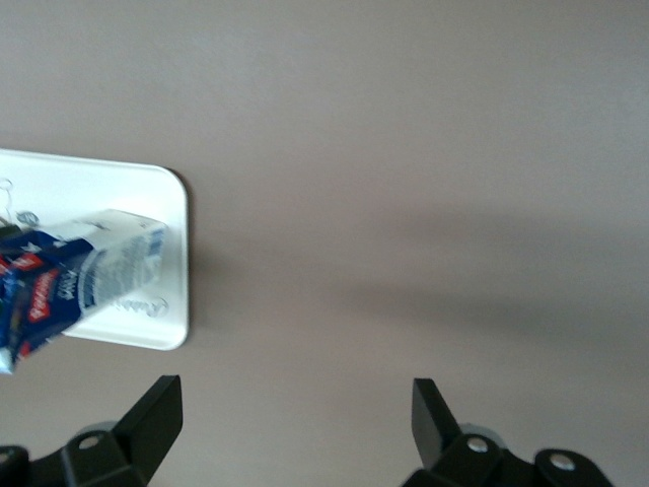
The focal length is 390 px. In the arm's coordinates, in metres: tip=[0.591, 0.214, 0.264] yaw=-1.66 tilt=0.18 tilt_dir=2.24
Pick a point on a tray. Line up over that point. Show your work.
Tray: pixel (46, 190)
Going straight down, the gripper lands at: (347, 241)
Gap right in the picture ≈ -0.345 m
Gap up in the picture ≈ 0.056 m
Picture right, in the arm's axes = (cos(yaw), sin(yaw)) = (cos(-1.66), sin(-1.66)) = (-0.089, -0.996)
Picture up, in the arm's axes = (-sin(yaw), cos(yaw)) = (0.996, -0.089)
Move = gap right × picture right + gap up × picture up = -0.345 × (-0.089, -0.996) + 0.056 × (0.996, -0.089) = (0.086, 0.339) m
New position = tip + move = (0.591, 0.214) + (0.086, 0.339) = (0.677, 0.553) m
Length of the move = √(0.086² + 0.339²) = 0.350 m
Already lined up (within 0.02 m)? 0.350 ≥ 0.02, so no
